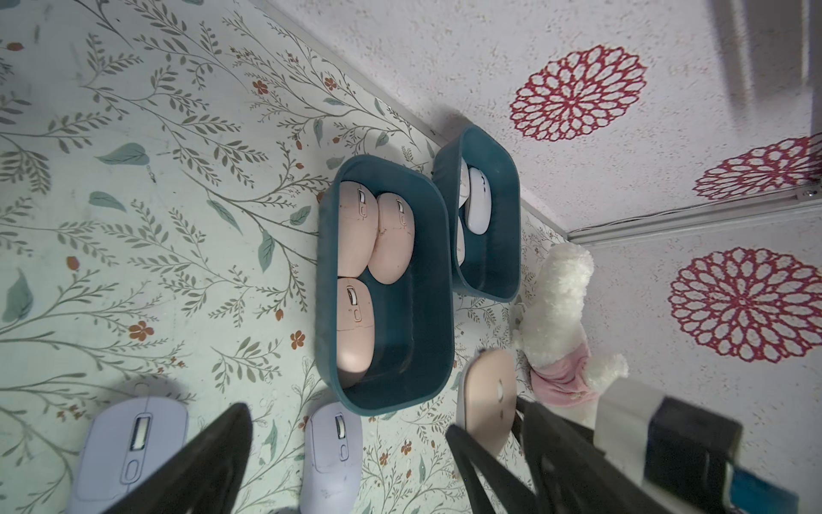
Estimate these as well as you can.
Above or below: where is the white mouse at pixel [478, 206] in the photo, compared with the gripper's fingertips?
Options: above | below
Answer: above
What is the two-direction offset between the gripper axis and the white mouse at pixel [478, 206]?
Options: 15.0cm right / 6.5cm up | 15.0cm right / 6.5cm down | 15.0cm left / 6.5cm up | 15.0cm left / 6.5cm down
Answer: 15.0cm right / 6.5cm down
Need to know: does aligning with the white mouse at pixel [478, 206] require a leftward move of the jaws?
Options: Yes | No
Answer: No
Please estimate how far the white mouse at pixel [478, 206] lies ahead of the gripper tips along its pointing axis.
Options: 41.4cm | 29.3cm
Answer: 41.4cm
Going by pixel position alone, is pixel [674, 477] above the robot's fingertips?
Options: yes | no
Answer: no
